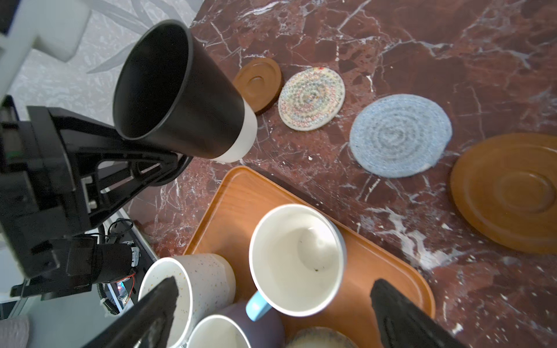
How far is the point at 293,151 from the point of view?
1.017 feet

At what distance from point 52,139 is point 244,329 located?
0.665 ft

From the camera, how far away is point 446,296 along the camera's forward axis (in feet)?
0.650

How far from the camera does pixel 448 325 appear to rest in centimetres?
19.3

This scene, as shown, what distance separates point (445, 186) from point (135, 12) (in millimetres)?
714

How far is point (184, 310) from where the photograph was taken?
25.8cm

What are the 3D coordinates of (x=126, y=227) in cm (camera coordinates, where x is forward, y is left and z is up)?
(42.4, 31.1, -10.5)

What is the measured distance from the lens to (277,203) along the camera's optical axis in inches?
11.63

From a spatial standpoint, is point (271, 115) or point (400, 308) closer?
point (400, 308)

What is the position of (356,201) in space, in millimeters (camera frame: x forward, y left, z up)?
(255, -110, -32)

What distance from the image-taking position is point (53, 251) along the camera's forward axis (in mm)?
110

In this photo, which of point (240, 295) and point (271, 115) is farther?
point (271, 115)

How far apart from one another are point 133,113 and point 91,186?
6.5 cm

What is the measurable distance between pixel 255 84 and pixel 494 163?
0.340m

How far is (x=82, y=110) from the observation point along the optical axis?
494mm

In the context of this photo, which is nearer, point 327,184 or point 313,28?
point 327,184

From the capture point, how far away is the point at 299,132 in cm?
31.4

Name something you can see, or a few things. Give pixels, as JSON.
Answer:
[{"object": "pale-lined light blue mug", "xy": [296, 259]}]
